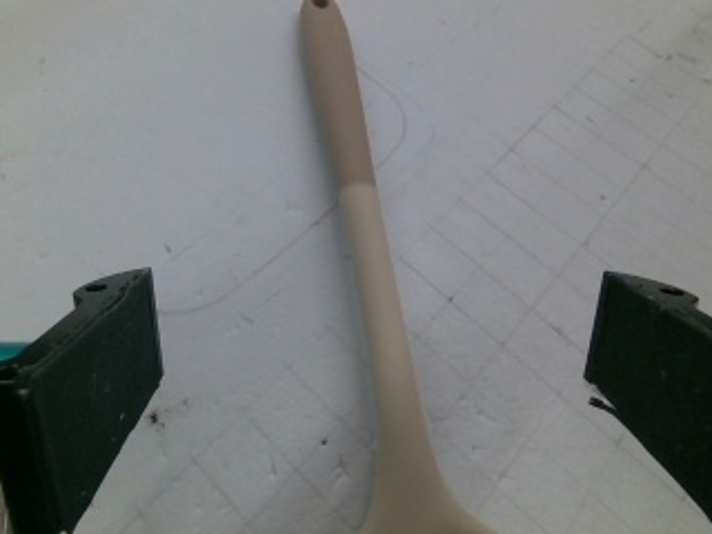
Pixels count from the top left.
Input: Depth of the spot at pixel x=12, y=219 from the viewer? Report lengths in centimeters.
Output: 16.5 centimeters.
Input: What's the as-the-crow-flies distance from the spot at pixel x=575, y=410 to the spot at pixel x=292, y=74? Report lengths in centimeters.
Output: 17.7 centimeters.
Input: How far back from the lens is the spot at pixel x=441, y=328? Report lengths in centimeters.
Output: 17.2 centimeters.
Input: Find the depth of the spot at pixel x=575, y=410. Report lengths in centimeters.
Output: 16.6 centimeters.
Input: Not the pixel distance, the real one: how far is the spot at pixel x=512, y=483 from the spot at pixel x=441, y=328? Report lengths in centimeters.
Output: 5.3 centimeters.
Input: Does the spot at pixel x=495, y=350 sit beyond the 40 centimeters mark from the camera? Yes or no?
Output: No.
